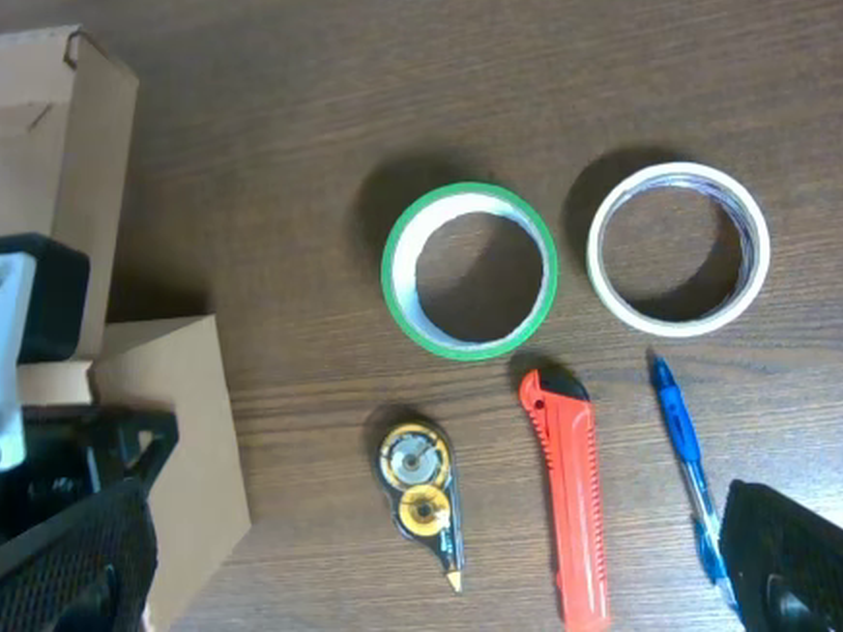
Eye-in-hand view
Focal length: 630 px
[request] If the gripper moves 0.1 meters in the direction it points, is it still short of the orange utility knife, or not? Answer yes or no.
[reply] Yes.
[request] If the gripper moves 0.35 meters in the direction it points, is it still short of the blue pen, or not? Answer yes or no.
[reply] No.
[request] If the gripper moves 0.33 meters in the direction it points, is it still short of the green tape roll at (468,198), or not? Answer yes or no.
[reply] No.
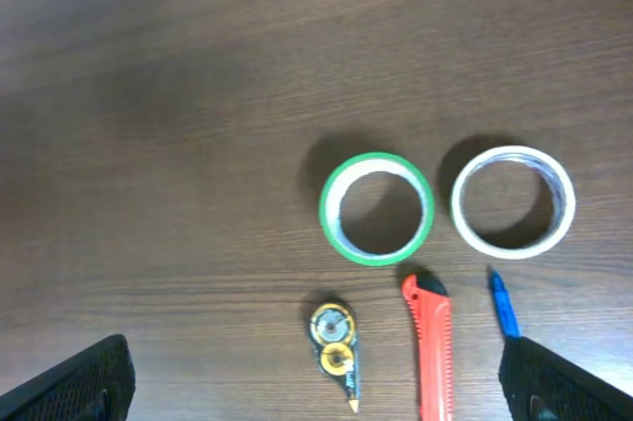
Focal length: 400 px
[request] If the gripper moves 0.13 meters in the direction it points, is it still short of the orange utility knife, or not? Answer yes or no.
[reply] Yes.
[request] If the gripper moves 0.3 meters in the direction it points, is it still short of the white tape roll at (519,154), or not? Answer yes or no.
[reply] No.
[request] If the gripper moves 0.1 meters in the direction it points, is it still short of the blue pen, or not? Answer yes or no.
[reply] Yes.
